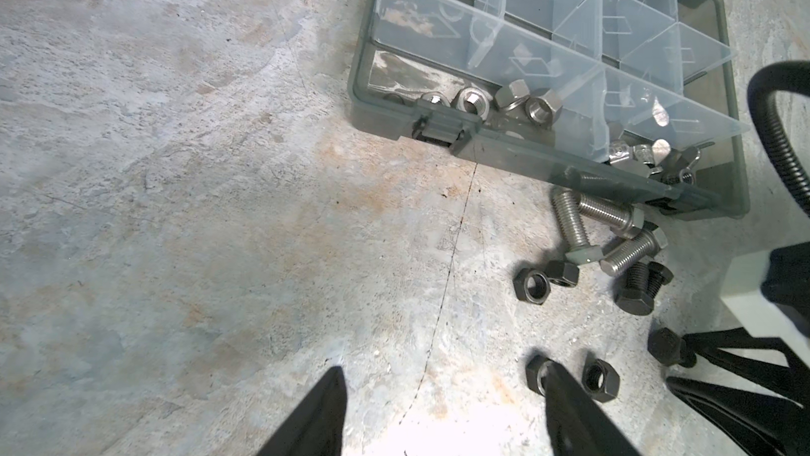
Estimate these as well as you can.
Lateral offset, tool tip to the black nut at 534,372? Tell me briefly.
Close to 5.6 cm right.
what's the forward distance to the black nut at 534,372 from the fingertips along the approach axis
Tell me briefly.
7.5 cm.
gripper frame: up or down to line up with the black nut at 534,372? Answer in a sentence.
Shift down.
